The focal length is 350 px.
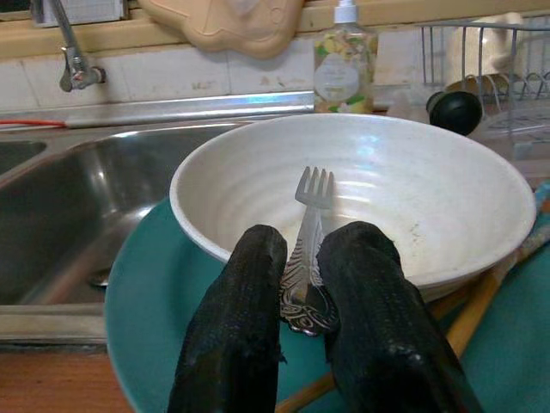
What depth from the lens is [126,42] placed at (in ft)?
1.887

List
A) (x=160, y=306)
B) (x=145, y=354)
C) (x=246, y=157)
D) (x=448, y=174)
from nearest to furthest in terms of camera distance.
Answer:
(x=145, y=354) → (x=160, y=306) → (x=448, y=174) → (x=246, y=157)

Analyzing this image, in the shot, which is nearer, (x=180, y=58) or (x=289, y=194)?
(x=289, y=194)

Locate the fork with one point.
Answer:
[307, 225]

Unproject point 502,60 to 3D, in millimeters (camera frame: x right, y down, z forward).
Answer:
(261, -165, 398)

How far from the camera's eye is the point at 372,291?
0.067 m

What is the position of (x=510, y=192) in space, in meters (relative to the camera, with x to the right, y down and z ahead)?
(0.101, -0.005, 0.149)

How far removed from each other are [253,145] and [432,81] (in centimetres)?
41.6

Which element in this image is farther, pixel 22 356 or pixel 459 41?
pixel 459 41

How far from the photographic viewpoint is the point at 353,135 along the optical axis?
0.766ft

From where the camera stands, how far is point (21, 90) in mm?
628

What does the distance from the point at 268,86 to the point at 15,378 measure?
0.500 m

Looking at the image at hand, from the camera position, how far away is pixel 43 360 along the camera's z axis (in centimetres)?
17.8

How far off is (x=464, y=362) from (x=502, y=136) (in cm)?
27.3

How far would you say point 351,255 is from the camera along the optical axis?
0.078 m

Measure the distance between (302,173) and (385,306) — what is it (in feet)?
0.582

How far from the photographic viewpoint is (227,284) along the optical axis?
73mm

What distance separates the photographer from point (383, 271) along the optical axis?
0.233 feet
